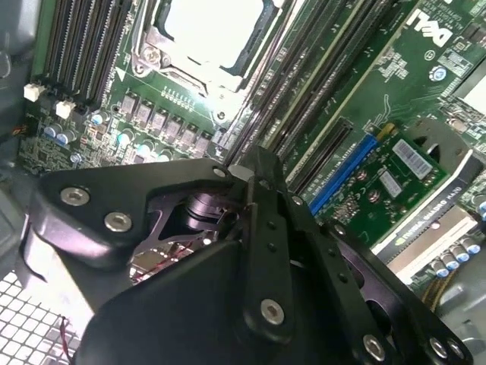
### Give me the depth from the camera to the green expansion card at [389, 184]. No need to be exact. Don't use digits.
Six inches.

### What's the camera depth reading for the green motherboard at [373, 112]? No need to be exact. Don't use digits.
Seven inches.

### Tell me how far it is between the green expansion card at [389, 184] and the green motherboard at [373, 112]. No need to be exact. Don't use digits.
Two inches.

